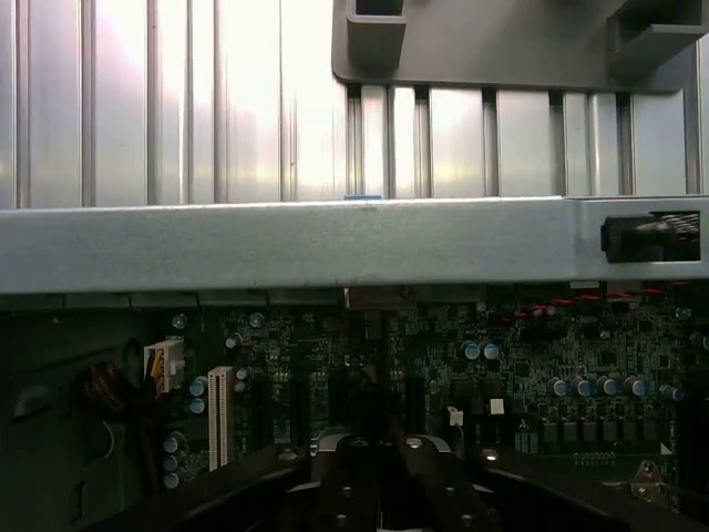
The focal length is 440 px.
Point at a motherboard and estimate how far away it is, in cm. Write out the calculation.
Location: (565, 374)
Edge pixels: (180, 386), (681, 385)
Apparent size = √((681 − 180)² + (386 − 385)²) = 501 px
True size ≈ 26.9 cm
Depth = focal length × true size ÷ apparent size = 440 × 26.9 ÷ 501 = 23.6 cm
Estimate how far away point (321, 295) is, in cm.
12.4
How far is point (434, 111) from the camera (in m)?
0.26
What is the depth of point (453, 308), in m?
0.23
